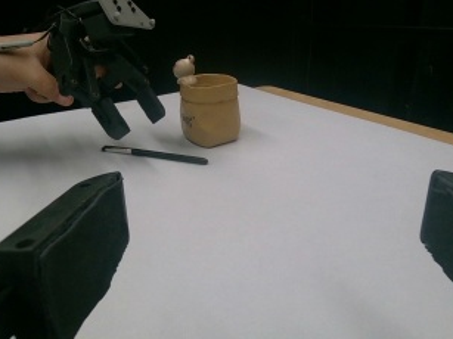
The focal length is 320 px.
[INFO] width of the cup at (208, 92) in scene (mm): 72
